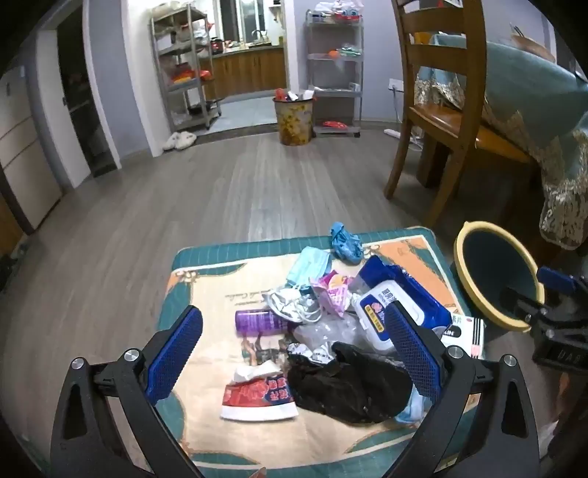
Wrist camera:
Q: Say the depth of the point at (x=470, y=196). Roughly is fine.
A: 89 centimeters, roughly.
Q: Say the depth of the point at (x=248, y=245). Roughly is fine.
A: 40 centimeters, roughly.
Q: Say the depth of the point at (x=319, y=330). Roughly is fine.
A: 26 centimeters, roughly.
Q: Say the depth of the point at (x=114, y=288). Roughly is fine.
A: 62 centimeters, roughly.
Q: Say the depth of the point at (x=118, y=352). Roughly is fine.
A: 46 centimeters, roughly.
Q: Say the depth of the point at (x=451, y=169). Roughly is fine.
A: 46 centimeters, roughly.
